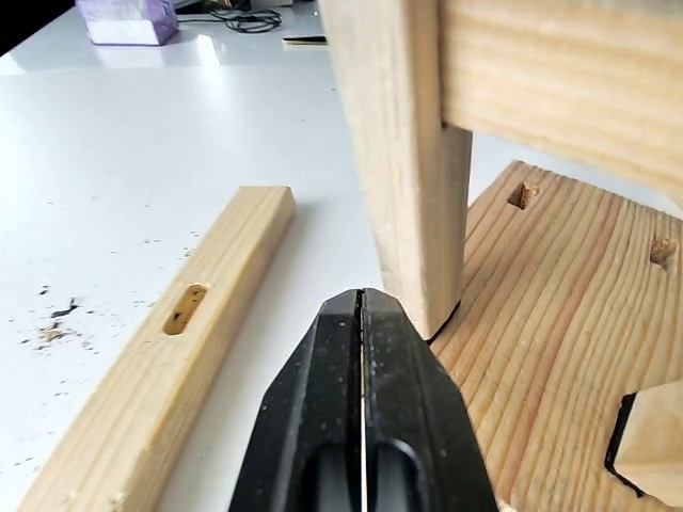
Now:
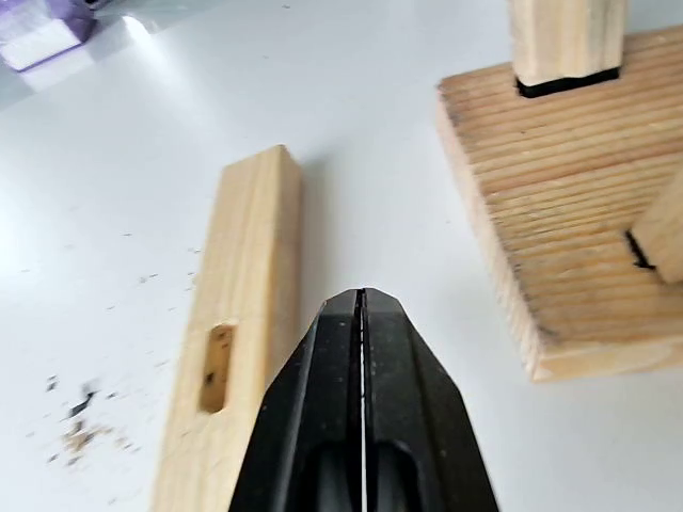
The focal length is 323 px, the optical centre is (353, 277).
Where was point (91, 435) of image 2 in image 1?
[62, 334]
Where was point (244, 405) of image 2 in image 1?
[195, 336]
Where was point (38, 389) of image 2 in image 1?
[31, 291]
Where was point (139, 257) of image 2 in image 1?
[149, 224]
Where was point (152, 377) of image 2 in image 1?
[127, 308]
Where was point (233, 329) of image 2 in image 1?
[206, 290]
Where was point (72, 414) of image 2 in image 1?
[53, 316]
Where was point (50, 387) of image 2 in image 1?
[41, 292]
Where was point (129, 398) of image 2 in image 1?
[104, 318]
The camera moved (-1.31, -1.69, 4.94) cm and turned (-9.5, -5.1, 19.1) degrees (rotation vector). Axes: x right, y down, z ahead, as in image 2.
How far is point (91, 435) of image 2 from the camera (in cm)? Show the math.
Same point in image 1: (62, 334)
Lens distortion: small
Without the rotation = (62, 334) rotated by (9.5, 5.1, -19.1) degrees = (141, 357)
Disparity in y = 357 − 435 = -78 px
Pixels from centre = 357 − 277 = 80 px
Depth = (focal length × move down − pixels from centre × move ahead) / disparity = (323 × (-1.69) − 80 × 4.94) / (-78) = (-545.87 − 395.2) / (-78) = -941.07 / (-78) = 12.1 cm
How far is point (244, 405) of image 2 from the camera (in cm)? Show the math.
Same point in image 1: (195, 336)
Lens distortion: small
Without the rotation = (195, 336) rotated by (9.5, 5.1, -19.1) degrees = (250, 322)
Disparity in y = 322 − 405 = -83 px
Pixels from centre = 322 − 277 = 45 px
Depth = (focal length × move down − pixels from centre × move ahead) / disparity = (323 × (-1.69) − 45 × 4.94) / (-83) = (-545.87 − 222.3) / (-83) = -768.17 / (-83) = 9.3 cm
